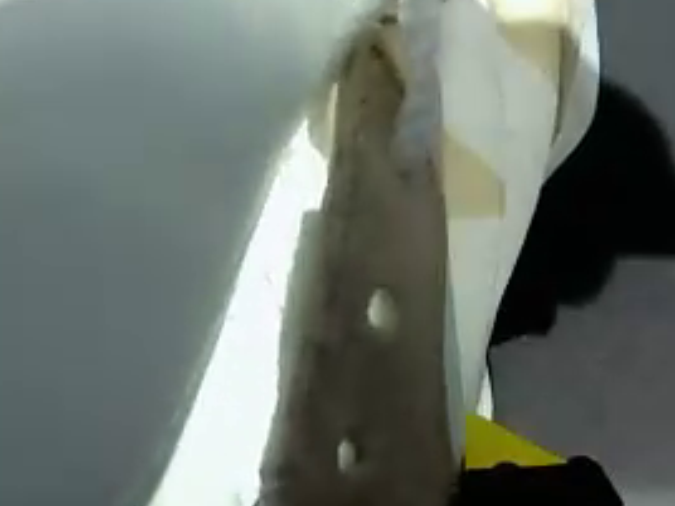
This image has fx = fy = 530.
Query: Nearer to camera: the spot at pixel (671, 8), or the spot at pixel (661, 411)?
Result: The spot at pixel (671, 8)
Query: Nearer to camera: the spot at pixel (661, 66), or the spot at pixel (648, 386)?
Result: The spot at pixel (661, 66)
Query: how far between the spot at pixel (661, 66) and the spot at pixel (651, 404)
Measure in centimeters.
Result: 10.5 cm
Query: how about the spot at pixel (595, 81), is it farther than 30 cm from the camera
Result: No
Query: Give me the range from the camera to the spot at pixel (646, 310). Measure in centimeters.
Result: 13.9 cm
Query: Estimate how far from the lens the spot at pixel (651, 404) is. Measure in centimeters.
Result: 14.4 cm
Query: Next, the distance between the spot at pixel (661, 411) and the spot at pixel (646, 310). Measure in centimeters.
Result: 3.7 cm
